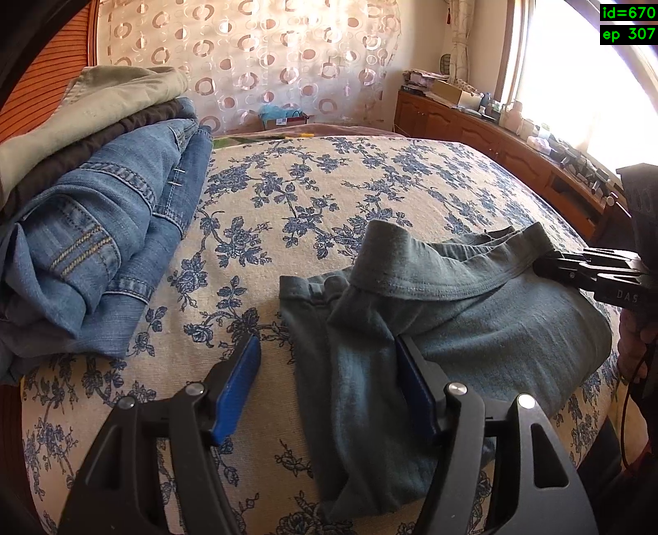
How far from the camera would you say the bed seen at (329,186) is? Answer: Roughly 0.242 m
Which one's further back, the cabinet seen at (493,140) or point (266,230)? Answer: The cabinet seen at (493,140)
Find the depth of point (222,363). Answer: Roughly 0.091 m
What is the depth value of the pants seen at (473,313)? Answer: Roughly 0.134 m
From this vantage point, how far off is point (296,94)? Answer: Roughly 1.597 m
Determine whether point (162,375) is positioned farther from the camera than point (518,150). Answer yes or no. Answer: No
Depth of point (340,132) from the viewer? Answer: Roughly 1.179 m
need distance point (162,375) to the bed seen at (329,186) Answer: Roughly 0.217 m
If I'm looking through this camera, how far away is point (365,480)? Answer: Roughly 0.077 m
